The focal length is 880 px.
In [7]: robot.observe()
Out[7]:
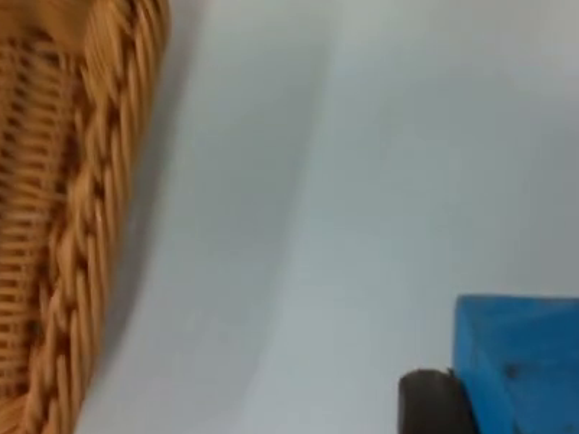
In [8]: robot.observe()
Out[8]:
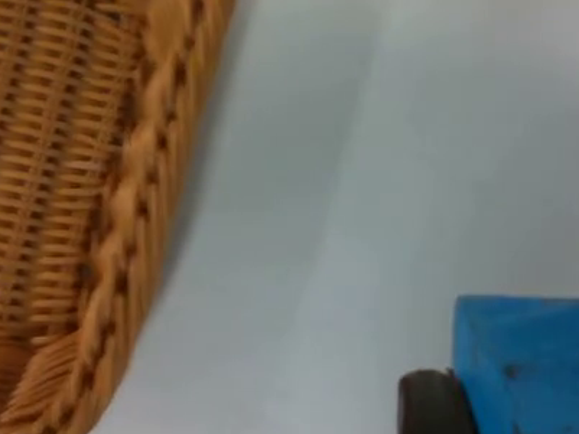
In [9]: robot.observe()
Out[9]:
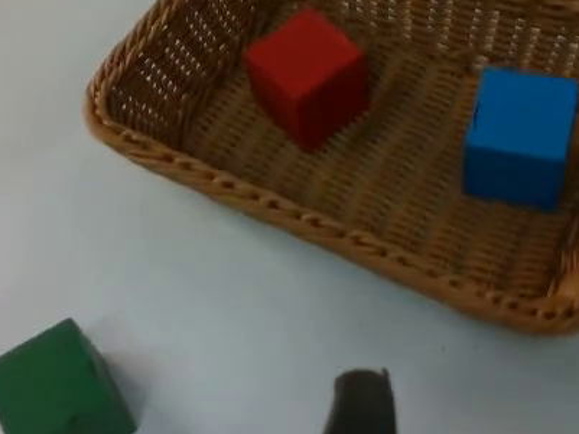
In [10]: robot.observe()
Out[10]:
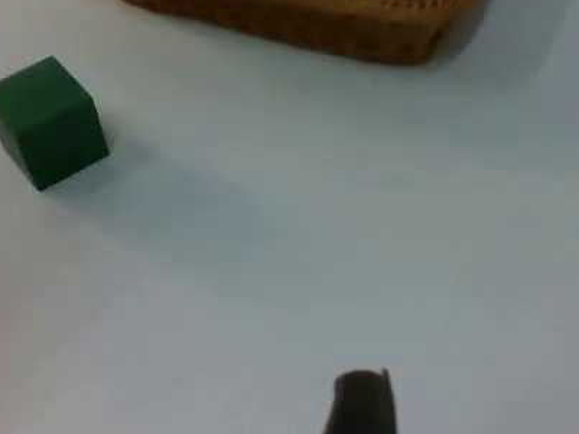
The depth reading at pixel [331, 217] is 501 mm.
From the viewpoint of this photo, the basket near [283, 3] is 541 mm away.
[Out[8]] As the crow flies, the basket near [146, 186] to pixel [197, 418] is 103 mm.
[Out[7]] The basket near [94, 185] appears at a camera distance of 264 mm.
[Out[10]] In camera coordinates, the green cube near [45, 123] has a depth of 500 mm.
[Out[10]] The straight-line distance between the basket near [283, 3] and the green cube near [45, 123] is 161 mm.
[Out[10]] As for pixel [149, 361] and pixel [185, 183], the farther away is pixel [185, 183].
